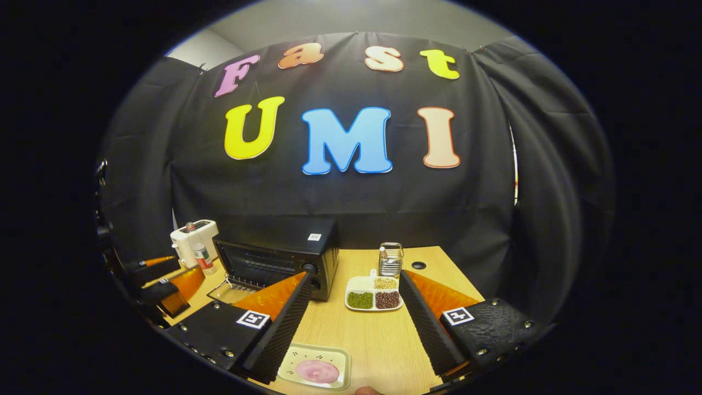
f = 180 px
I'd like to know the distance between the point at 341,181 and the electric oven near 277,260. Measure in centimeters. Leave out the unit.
38.6
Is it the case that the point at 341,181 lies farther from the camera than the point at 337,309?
yep
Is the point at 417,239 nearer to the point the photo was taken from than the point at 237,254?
nope
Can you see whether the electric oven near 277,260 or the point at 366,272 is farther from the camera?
point at 366,272
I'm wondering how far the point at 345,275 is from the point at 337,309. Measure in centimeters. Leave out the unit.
16.5
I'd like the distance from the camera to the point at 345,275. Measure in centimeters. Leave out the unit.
52.6
